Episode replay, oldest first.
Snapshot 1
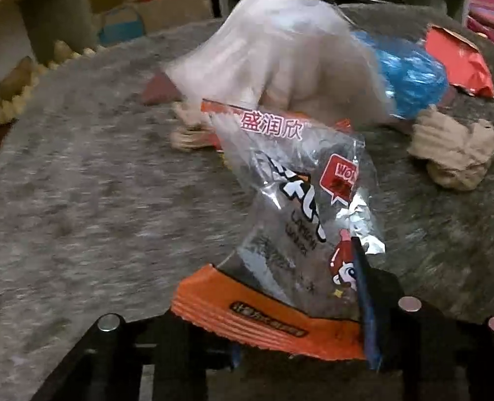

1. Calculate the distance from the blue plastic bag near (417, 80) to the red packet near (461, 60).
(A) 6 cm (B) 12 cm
B
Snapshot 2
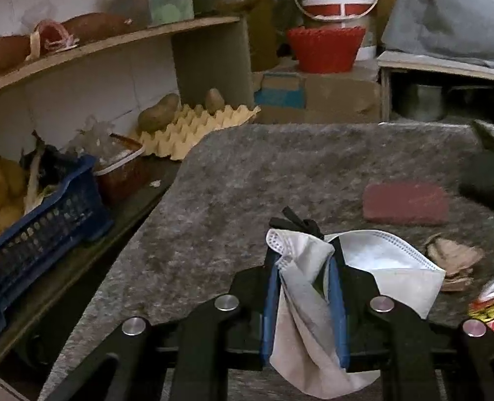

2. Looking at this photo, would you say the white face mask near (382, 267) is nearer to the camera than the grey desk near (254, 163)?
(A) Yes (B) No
A
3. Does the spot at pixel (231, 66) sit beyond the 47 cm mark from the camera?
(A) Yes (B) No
A
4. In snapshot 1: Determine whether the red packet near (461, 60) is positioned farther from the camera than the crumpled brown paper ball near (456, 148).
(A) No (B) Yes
B
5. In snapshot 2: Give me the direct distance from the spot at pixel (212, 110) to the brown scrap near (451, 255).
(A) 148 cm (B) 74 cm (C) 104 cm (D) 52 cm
B
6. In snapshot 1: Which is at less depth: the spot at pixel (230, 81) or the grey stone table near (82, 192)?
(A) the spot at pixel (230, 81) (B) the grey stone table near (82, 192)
A
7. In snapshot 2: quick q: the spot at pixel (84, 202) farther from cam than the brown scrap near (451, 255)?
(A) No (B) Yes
B
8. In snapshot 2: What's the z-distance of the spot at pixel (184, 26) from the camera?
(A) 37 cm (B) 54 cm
B
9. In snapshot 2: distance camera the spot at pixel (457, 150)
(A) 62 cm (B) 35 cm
B
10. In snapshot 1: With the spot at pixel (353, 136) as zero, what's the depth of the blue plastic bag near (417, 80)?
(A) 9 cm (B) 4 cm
B
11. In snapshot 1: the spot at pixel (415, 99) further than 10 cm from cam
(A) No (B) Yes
B
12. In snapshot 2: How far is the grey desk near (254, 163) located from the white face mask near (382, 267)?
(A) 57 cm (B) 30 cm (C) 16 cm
B
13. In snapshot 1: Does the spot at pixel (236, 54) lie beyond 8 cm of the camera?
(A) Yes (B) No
A
